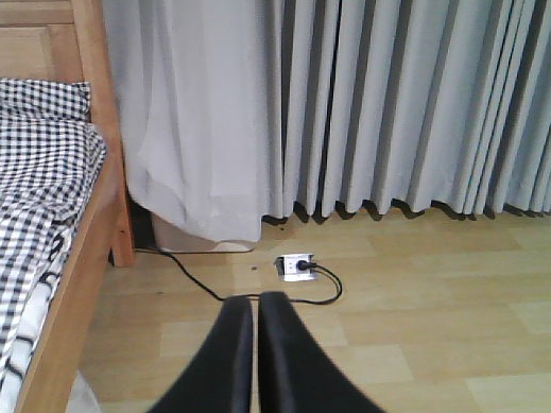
depth check: the point at (345, 12) vs the point at (85, 410), which is farther -> The point at (345, 12)
camera to the point at (486, 316) distance pls -> 4.9 feet
ok so the point at (307, 248) and the point at (110, 151), which one is further away from the camera in this shot -> The point at (307, 248)
